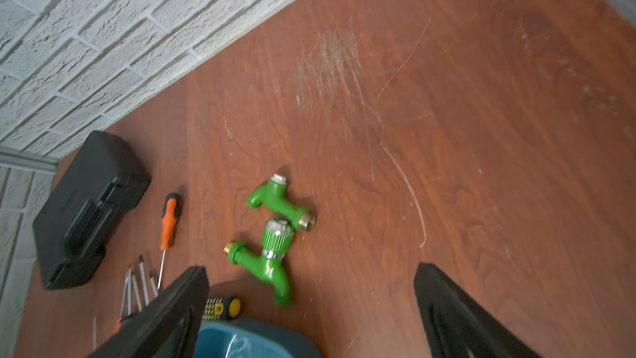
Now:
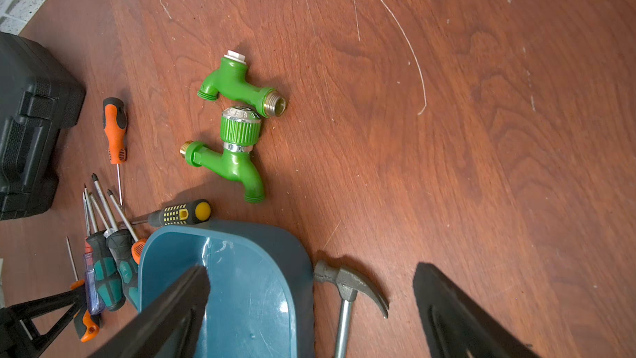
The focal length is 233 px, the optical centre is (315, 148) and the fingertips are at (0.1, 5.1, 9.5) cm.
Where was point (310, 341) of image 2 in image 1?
out of view
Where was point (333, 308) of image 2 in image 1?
out of view
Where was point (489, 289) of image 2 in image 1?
out of view
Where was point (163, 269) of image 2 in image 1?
out of view
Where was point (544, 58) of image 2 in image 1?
[510, 217]
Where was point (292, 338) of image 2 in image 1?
out of view
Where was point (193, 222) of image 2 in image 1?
[226, 319]
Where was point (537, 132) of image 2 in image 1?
[514, 277]
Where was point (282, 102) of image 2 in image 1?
[312, 220]
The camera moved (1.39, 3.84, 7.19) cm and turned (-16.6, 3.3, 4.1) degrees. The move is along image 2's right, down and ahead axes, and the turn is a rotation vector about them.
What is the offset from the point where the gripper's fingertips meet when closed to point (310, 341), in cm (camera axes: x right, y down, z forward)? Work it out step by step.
Match in image 1: out of view, so can't triangulate
Estimated depth: about 19.3 cm
Right of the camera: about -0.5 cm
Down from the camera: about 14.9 cm
From the fingertips = (right, down, depth) - fingertips = (-0.5, 14.9, 19.3) - (0.1, 5.1, 9.5) = (-0.6, 9.8, 9.8) cm
Between the fingers? no
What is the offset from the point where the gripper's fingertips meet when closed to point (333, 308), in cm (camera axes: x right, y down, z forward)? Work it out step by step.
Match in image 1: out of view, so can't triangulate
Estimated depth: about 21.0 cm
Right of the camera: about 1.6 cm
Down from the camera: about 13.5 cm
From the fingertips = (right, down, depth) - fingertips = (1.6, 13.5, 21.0) - (0.1, 5.1, 9.5) = (1.5, 8.4, 11.5) cm
Between the fingers? no
